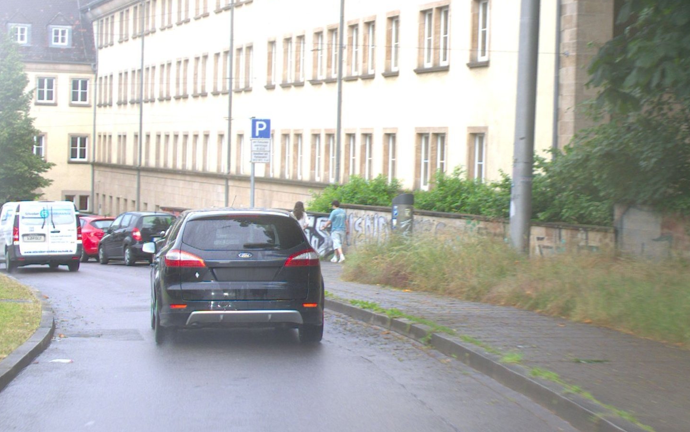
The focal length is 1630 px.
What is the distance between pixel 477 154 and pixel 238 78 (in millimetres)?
30512

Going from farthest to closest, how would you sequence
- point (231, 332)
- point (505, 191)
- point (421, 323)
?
point (505, 191) > point (421, 323) > point (231, 332)

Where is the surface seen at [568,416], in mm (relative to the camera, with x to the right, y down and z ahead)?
(1580, 1407, 11524)

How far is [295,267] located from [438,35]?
118ft

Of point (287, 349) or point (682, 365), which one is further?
point (287, 349)

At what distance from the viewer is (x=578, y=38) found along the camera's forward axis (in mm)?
41629

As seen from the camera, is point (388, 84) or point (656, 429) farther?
point (388, 84)

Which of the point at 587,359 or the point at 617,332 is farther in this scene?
the point at 617,332

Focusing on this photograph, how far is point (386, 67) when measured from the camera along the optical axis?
57.0 m

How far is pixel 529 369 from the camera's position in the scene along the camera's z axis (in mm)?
13512

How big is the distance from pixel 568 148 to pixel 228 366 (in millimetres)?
25063

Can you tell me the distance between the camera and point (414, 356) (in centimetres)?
1655

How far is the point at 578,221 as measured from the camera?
36.5m

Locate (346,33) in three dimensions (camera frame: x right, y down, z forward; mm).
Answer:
(63, -6755, 60991)

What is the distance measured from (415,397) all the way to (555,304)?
8036mm

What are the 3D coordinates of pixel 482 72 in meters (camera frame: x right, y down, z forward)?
(4.04, -4.15, 47.66)

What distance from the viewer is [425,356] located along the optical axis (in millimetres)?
16378

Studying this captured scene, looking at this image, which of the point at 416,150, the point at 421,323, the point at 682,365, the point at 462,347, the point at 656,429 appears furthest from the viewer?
the point at 416,150

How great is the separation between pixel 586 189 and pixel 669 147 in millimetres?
2655

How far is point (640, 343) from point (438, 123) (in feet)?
116

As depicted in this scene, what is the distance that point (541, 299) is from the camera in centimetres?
2146

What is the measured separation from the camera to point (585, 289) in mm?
20235

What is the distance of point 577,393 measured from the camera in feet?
37.9
